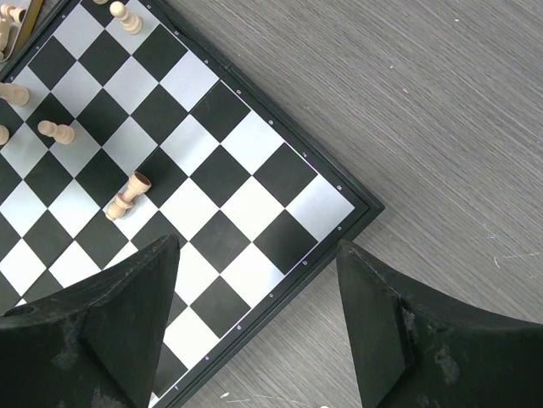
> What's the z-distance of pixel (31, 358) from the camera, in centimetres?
5.6 centimetres
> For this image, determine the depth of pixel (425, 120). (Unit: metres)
0.282 metres
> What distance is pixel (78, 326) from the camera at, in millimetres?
70 millimetres
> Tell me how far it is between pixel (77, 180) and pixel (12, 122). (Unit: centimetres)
8.4 centimetres
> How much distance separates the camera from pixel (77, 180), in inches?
11.9 inches
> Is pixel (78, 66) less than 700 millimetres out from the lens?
Yes
